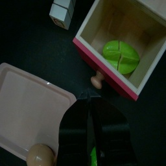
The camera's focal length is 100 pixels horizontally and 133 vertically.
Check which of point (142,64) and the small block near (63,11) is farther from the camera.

The small block near (63,11)

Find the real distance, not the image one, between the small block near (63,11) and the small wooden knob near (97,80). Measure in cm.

13.9 centimetres

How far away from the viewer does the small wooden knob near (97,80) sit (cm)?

20.0 centimetres

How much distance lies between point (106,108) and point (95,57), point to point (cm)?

7.6 centimetres

